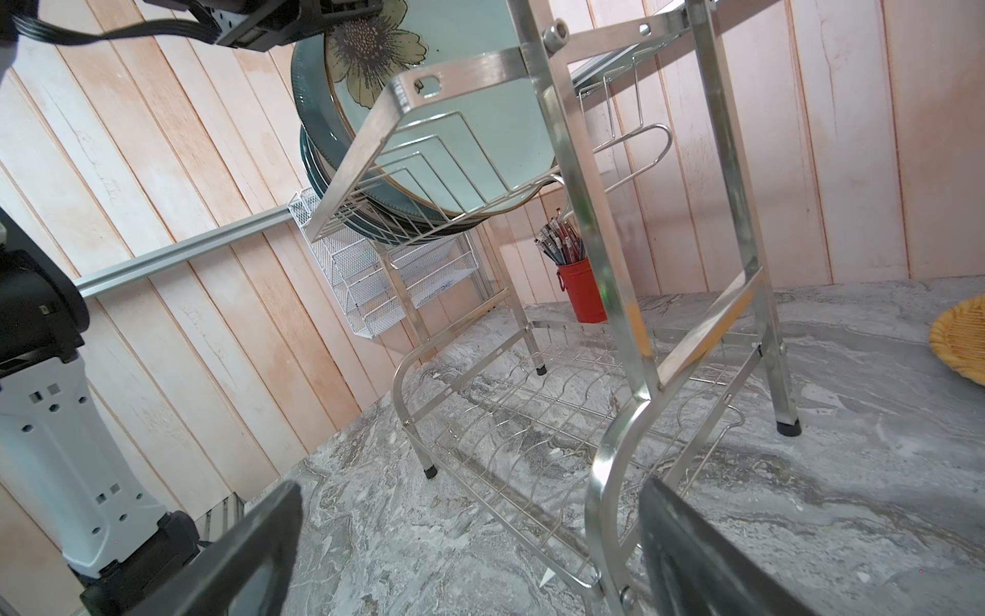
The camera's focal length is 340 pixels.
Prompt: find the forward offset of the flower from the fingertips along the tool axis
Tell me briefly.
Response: 265 mm along the approach axis.

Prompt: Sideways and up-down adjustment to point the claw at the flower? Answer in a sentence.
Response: Adjust 72 mm to the left and 131 mm up.

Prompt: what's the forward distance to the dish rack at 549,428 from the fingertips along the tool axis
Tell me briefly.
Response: Approximately 264 mm.

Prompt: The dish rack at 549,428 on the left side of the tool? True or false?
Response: false

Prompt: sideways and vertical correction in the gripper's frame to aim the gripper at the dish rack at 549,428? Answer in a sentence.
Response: The in-plane displacement from the gripper axis to the dish rack at 549,428 amounts to 107 mm to the right and 248 mm down.

